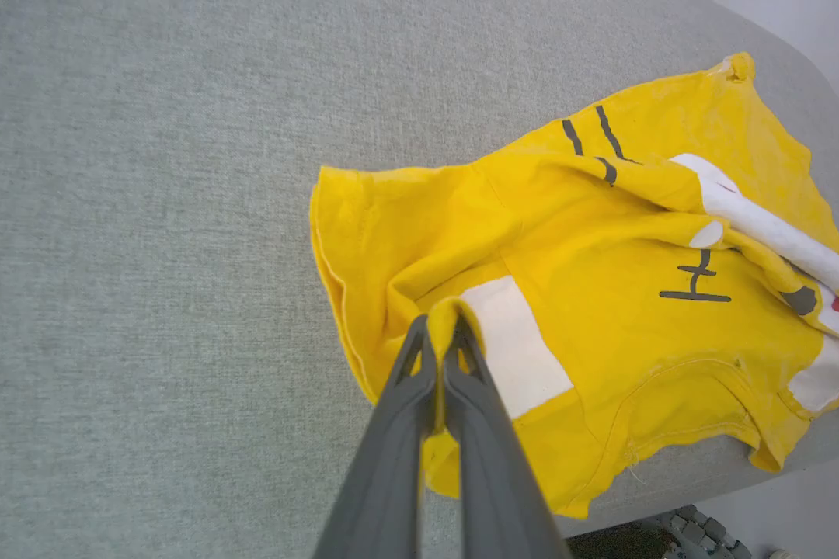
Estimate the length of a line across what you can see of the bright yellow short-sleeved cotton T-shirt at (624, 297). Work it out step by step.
Physical size ≈ 19.6 cm
Edges: (574, 114), (665, 447)
Apparent size = √((665 − 574)² + (447 − 114)²) = 345 px
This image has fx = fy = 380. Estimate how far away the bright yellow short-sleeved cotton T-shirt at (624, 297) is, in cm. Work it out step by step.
Distance from the camera = focal length × physical size ÷ apparent size = 380 × 19.6 ÷ 345 = 21.6 cm
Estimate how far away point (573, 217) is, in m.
0.192
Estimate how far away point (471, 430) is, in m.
0.071
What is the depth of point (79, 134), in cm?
13.2
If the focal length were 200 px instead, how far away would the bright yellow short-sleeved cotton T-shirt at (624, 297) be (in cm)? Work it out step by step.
Distance from the camera = focal length × physical size ÷ apparent size = 200 × 19.6 ÷ 345 = 11.4 cm
